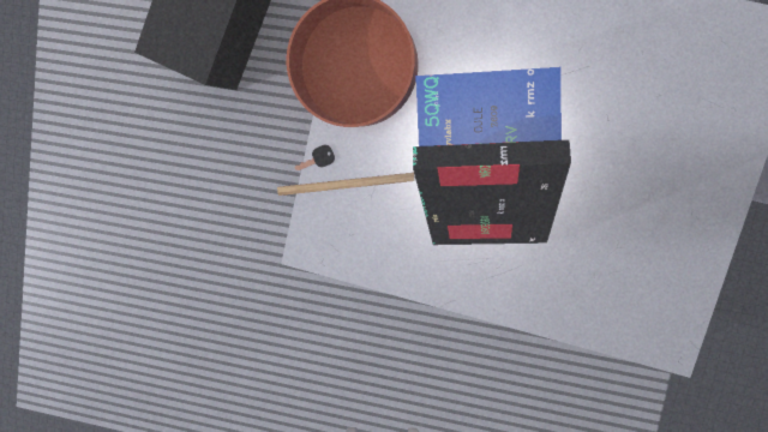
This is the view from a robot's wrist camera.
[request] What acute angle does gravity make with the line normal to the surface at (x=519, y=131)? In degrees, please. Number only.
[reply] 0
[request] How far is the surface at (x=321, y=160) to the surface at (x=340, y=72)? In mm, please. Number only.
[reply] 93
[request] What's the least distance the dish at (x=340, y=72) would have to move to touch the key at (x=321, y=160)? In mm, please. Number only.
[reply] 26
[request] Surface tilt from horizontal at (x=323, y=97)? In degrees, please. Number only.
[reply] 0
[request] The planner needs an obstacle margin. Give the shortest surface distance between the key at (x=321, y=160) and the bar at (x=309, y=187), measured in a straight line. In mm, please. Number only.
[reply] 15
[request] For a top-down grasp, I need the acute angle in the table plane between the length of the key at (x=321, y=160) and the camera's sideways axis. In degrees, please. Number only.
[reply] 23
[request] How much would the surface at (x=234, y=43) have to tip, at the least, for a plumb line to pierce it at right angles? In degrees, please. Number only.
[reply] 90
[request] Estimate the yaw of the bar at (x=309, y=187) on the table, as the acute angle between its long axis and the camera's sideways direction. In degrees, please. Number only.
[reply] 7
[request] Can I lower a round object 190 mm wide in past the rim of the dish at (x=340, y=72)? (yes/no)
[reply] No
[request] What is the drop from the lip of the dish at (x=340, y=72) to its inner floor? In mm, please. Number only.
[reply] 43
